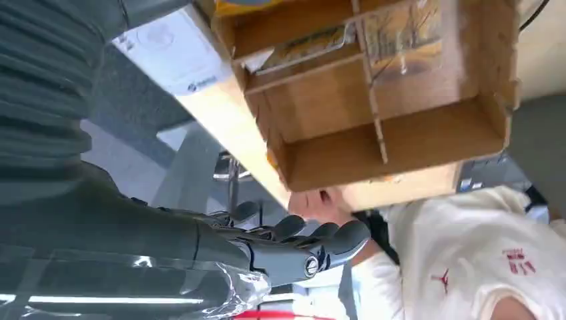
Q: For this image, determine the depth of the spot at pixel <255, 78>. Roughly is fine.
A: 9 inches
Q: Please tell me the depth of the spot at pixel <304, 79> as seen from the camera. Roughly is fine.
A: 11 inches
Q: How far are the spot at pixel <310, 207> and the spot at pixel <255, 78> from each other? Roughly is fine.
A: 15 inches
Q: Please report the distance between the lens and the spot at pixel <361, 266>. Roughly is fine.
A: 30 inches
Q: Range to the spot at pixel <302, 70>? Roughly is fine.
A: 9 inches
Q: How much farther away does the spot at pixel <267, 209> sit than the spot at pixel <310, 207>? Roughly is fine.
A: 78 inches
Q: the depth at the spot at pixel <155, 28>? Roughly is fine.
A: 10 inches
